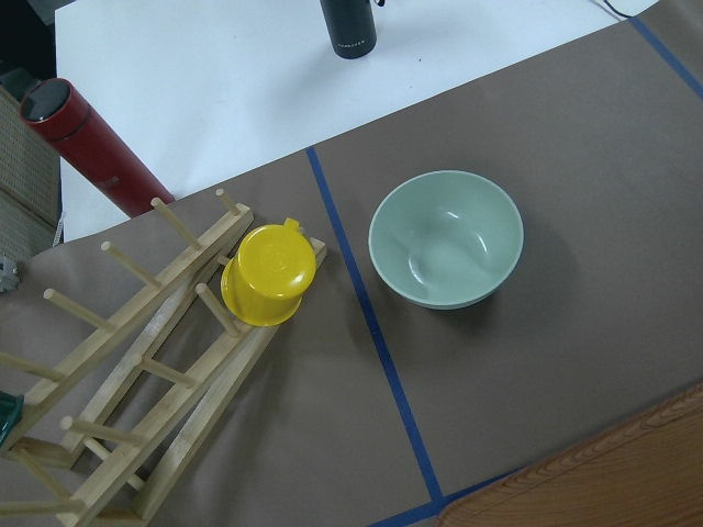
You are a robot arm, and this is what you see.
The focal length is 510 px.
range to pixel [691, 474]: 38.3 centimeters
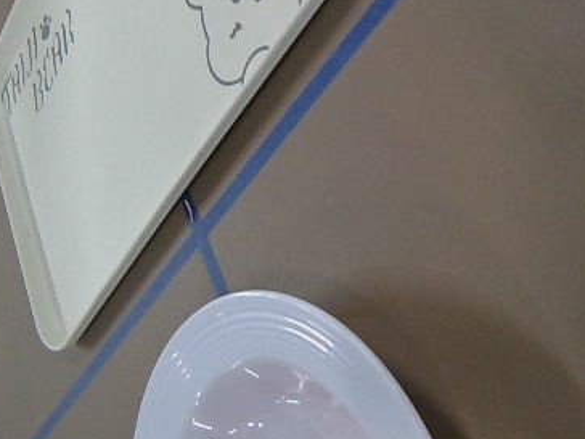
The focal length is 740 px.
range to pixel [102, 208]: 49.9 centimeters
